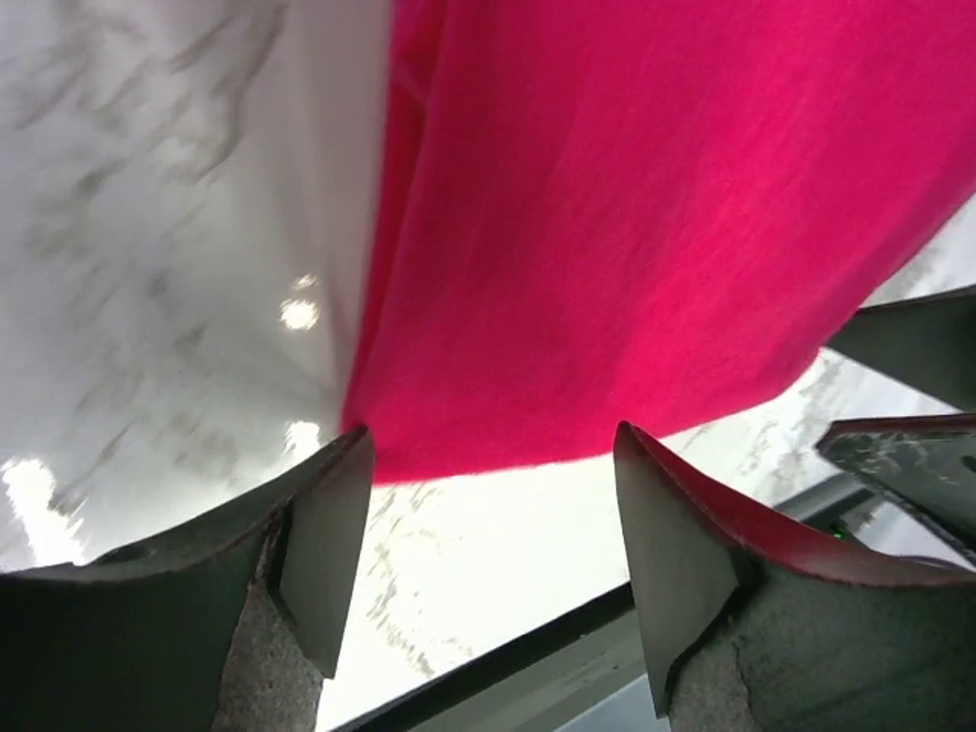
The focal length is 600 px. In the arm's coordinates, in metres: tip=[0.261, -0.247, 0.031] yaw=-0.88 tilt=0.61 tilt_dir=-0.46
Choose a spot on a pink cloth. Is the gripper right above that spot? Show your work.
Pink cloth: at (645, 199)
Where the gripper would land: (453, 401)
Error right in the image ≈ 0.054 m
Error up in the image ≈ 0.047 m
Image right, in the arm's axes = (cos(yaw), sin(yaw)) = (cos(-0.88), sin(-0.88)) = (0.637, -0.771)
Image up, in the arm's axes = (-sin(yaw), cos(yaw)) = (0.771, 0.637)
Move = error right * image right + error up * image up = 0.054 * (0.637, -0.771) + 0.047 * (0.771, 0.637) = (0.071, -0.012) m
Goal = tip + move = (0.261, -0.247) + (0.071, -0.012) = (0.332, -0.259) m
Length of the move = sqrt(0.071^2 + (-0.012)^2) = 0.072 m
Lined up (within 0.02 m)? 0.072 >= 0.02, so no
